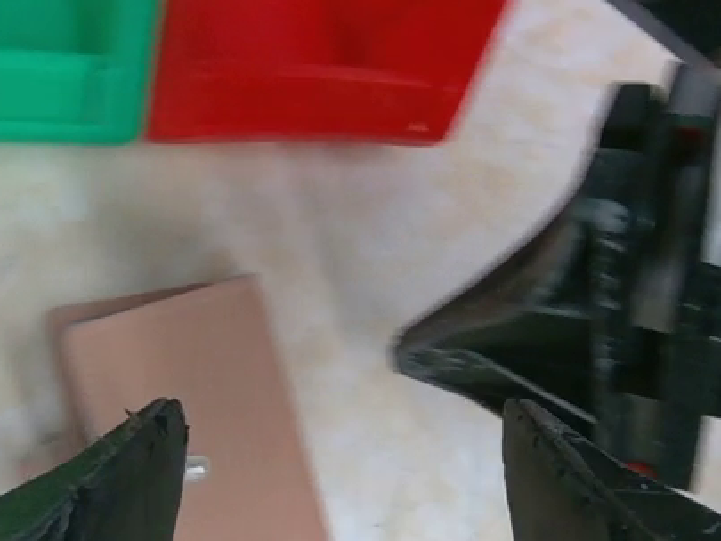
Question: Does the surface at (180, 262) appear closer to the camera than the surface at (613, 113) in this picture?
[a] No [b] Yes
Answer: a

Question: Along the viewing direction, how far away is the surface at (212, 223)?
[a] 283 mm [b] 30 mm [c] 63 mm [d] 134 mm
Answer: a

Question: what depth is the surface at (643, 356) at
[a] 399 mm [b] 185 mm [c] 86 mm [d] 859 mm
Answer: b

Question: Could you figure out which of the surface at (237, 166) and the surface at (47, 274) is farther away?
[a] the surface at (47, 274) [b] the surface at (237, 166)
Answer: b

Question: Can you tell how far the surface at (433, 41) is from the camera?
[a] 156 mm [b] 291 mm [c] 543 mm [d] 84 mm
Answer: b

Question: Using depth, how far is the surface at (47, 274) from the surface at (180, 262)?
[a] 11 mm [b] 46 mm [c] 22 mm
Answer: b

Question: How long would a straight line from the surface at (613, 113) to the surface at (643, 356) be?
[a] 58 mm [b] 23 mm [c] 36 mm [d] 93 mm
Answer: a

